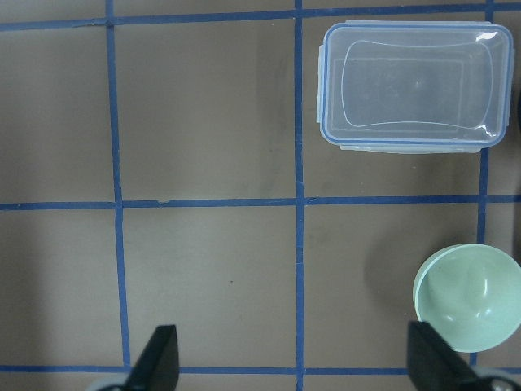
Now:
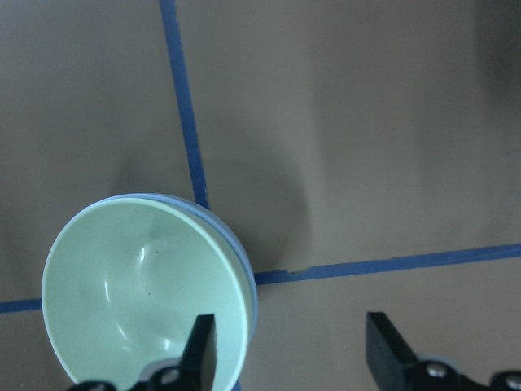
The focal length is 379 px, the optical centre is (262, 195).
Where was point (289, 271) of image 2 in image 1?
[159, 202]
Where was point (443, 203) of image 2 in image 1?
[242, 171]
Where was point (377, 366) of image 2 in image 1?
on the gripper
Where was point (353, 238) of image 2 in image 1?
[194, 185]
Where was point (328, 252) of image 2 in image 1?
[179, 192]
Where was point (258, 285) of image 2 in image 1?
[138, 207]
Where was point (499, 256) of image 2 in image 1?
[269, 204]
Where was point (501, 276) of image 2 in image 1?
[270, 216]
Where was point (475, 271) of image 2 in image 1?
[257, 211]
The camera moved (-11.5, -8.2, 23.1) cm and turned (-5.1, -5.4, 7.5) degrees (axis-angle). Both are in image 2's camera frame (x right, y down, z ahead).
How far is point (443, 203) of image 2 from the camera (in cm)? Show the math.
Same point in image 1: (242, 171)
Lens distortion: small
With the camera's turn undone = (242, 171) rotated by (5.1, 5.4, -7.5) degrees = (272, 137)
Shift in x = 272 − 443 = -171 px
Pixels from centre = 272 − 262 = 10 px
Depth = (focal length × move right − pixels from centre × move ahead) / shift = (379 × (-11.5) − 10 × 23.1) / (-171) = (-4358.5 − 231) / (-171) = -4589.5 / (-171) = 26.8 cm
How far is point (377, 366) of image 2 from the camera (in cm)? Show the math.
Same point in image 1: it moves with the camera, so can't triangulate
Depth ≈ 13.8 cm
